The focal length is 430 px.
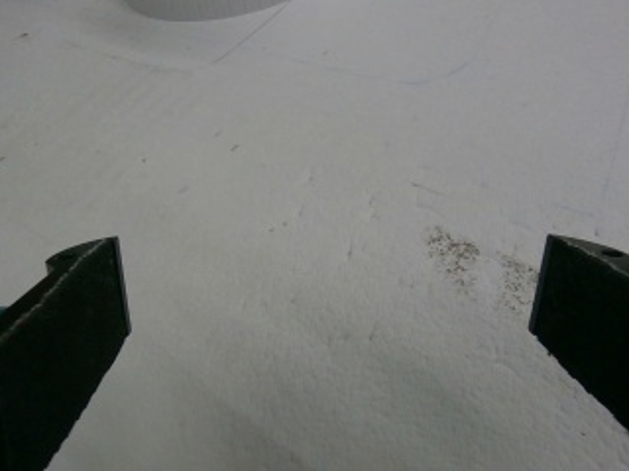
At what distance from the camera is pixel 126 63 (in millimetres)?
255

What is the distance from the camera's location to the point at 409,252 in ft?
0.516

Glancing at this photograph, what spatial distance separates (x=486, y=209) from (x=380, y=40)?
5.21 inches

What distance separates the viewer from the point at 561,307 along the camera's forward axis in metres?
0.088

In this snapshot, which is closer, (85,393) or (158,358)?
(85,393)

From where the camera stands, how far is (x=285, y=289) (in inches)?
5.94

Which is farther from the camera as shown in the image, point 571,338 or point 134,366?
point 134,366

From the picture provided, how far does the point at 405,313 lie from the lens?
14.3 cm

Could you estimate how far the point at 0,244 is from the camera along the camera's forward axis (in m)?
0.172

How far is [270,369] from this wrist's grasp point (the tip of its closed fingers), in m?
0.044

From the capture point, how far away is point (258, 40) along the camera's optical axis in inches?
10.18

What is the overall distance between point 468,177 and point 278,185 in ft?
0.256

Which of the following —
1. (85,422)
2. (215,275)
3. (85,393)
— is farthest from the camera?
(215,275)

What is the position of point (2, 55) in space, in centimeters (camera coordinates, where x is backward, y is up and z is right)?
(-27.6, 12.4, -21.4)

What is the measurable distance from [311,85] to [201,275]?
12.4 centimetres

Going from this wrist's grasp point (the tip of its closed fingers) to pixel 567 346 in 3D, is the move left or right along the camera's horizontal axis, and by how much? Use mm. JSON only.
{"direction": "right", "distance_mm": 49}

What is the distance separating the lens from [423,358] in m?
0.133

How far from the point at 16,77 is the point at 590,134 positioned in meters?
0.319

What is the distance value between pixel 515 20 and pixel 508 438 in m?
0.227

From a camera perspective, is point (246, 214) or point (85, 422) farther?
point (246, 214)

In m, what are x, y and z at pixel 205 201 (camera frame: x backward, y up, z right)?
(-0.179, 0.015, -0.047)

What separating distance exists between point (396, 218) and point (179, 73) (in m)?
0.160

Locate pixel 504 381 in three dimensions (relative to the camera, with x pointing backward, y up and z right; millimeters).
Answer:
(-128, -42, 55)

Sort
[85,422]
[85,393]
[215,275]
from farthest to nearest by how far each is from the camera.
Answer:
[215,275] > [85,422] > [85,393]

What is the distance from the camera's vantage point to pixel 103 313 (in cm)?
8.4

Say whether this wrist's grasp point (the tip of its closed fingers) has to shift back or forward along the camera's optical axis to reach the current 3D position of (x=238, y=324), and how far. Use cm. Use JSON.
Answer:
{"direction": "forward", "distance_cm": 3.1}

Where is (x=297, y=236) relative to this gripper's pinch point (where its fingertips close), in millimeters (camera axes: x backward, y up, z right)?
(-52, 6, -7)
